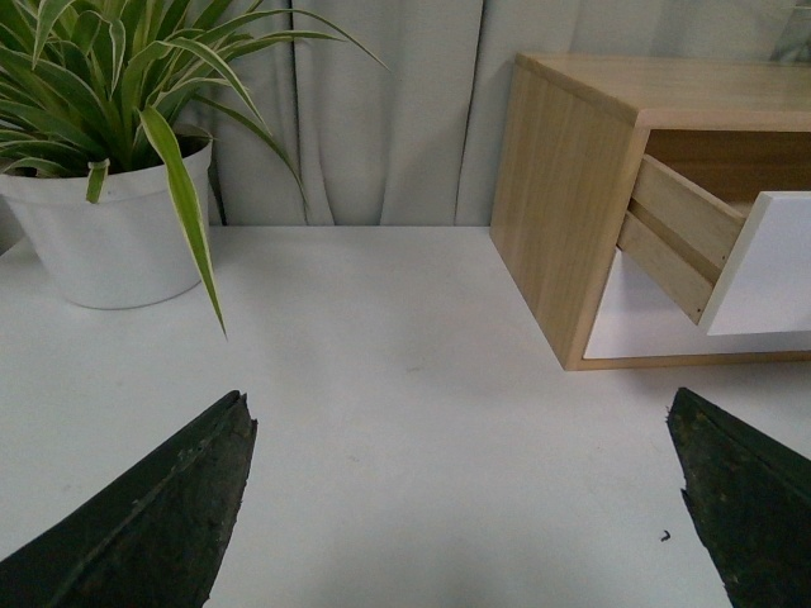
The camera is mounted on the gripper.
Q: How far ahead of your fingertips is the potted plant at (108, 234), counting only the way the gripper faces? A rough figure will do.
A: I'd say 31 centimeters.
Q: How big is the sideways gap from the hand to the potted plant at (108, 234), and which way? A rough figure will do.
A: From here, 25 centimeters to the left.
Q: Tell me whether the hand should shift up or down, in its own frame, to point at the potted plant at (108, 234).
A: It's down in the gripper's frame.
